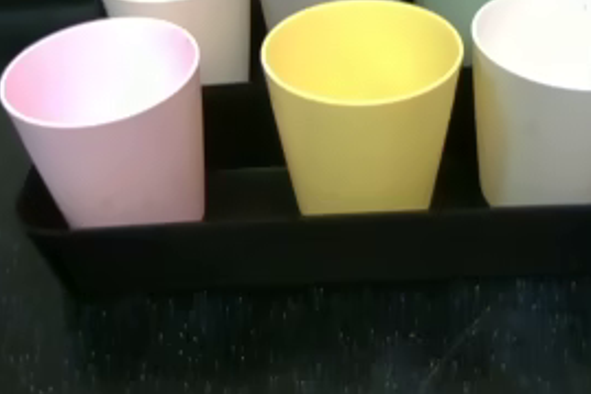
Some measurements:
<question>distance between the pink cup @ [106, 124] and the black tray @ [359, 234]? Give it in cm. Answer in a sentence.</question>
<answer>The actual distance between the pink cup @ [106, 124] and the black tray @ [359, 234] is close to 10.6 cm.</answer>
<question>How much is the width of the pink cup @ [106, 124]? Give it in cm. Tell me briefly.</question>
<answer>The pink cup @ [106, 124] measures 7.1 cm across.</answer>
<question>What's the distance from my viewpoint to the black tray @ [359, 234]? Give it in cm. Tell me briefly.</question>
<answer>The black tray @ [359, 234] is at a depth of 28.0 cm.</answer>
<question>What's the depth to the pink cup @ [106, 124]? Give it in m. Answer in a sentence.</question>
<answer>The z-distance from the camera to the pink cup @ [106, 124] is 0.257 m.</answer>
